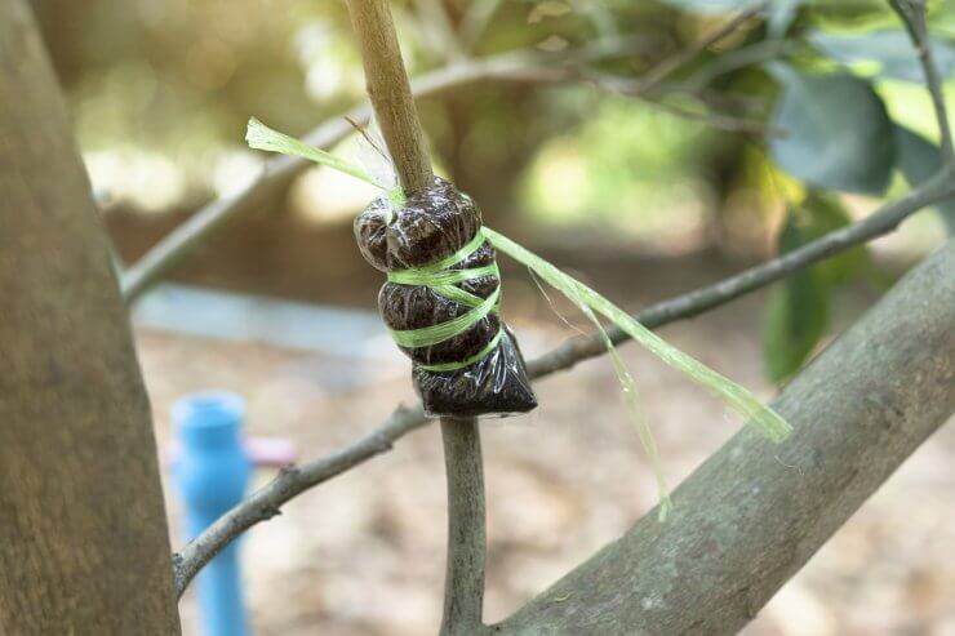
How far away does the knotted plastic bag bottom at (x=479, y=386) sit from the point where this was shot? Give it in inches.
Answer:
26.9 in
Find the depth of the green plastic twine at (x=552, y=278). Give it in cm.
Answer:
69.5 cm
